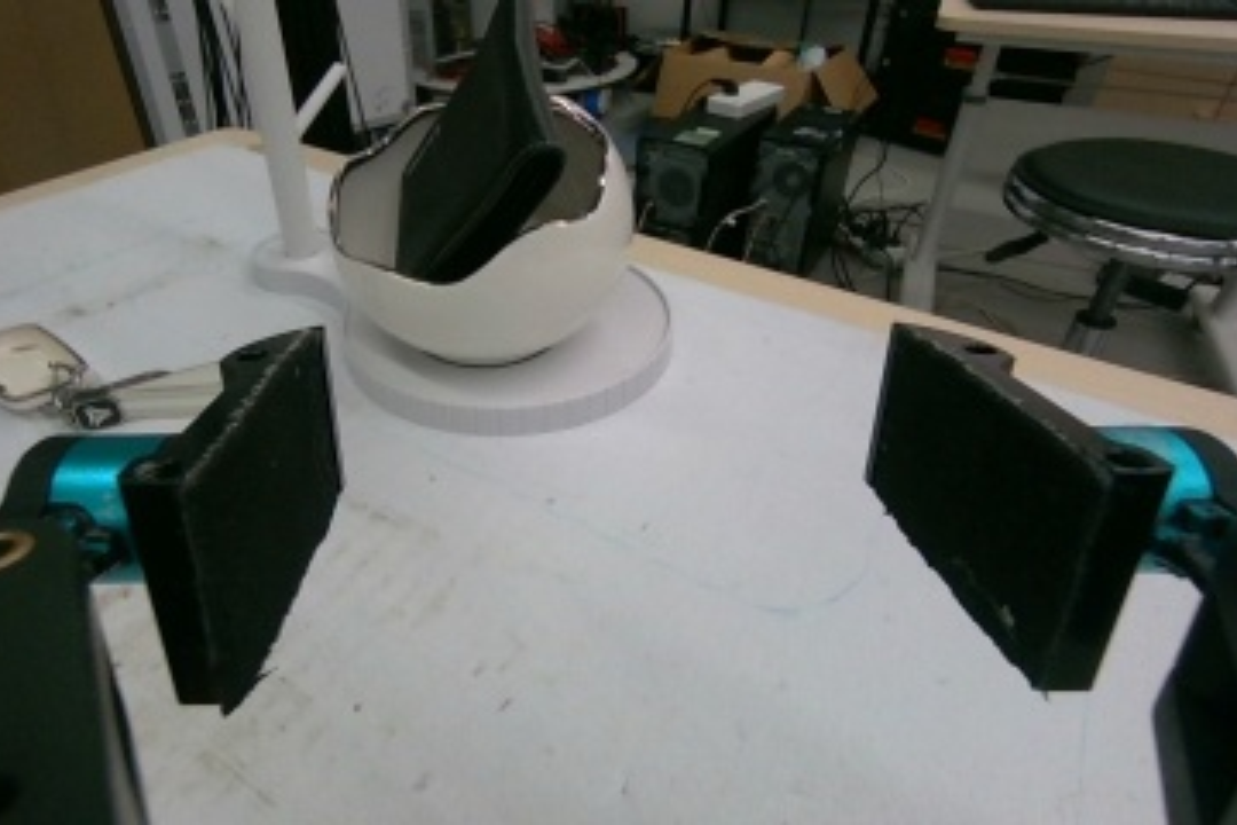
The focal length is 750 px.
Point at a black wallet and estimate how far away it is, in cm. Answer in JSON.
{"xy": [489, 163], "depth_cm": 26.9}
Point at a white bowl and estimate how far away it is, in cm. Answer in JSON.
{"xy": [499, 317], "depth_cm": 30.0}
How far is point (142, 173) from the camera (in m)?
0.582
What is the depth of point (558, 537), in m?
0.277
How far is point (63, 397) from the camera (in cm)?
33.2
